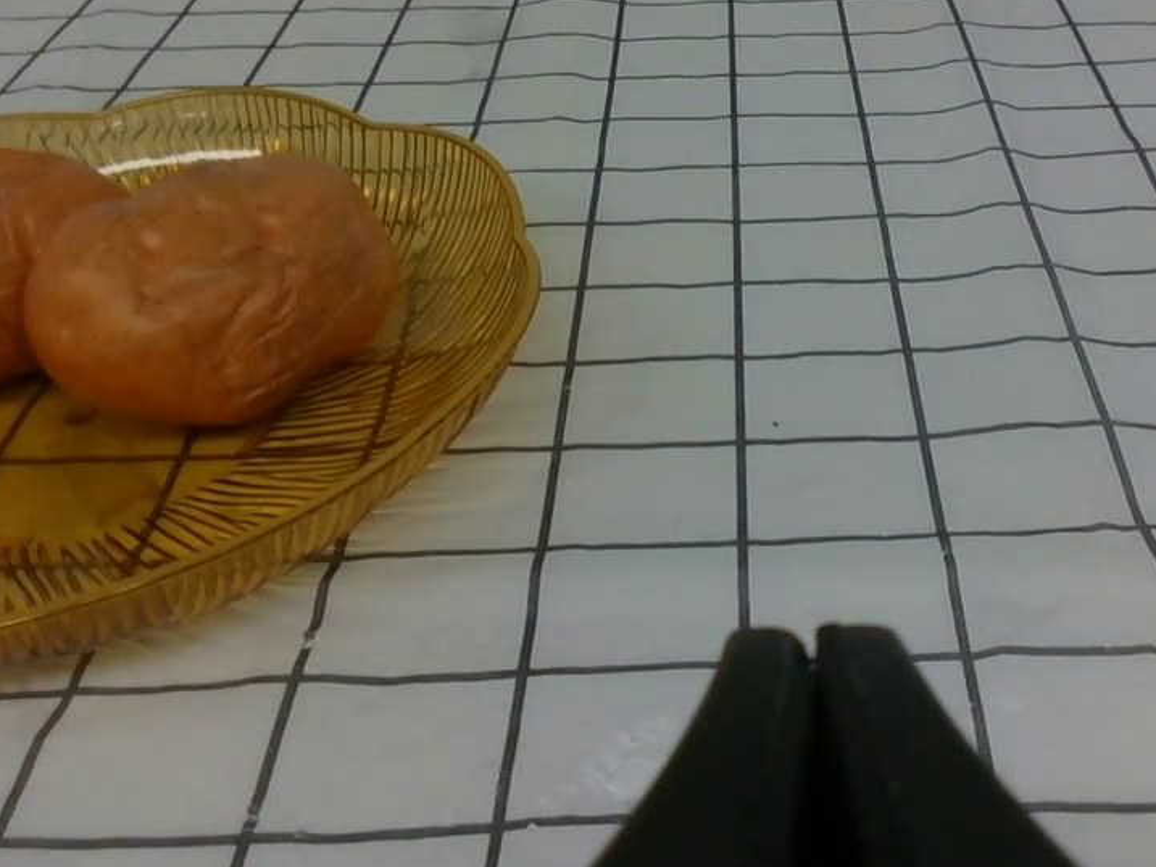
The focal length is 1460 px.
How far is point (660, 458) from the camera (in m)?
0.377
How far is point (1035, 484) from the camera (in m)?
0.364
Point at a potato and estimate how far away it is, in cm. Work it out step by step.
Pixel: (213, 284)
Endpoints: (44, 367), (383, 226)
Size in pixels = √((383 - 44)² + (367 - 226)²) = 367 px
Real size ≈ 9.0 cm
Depth = focal length · real size / size in pixels = 1460 · 9.0 / 367 = 35.8 cm
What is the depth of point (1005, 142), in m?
0.524
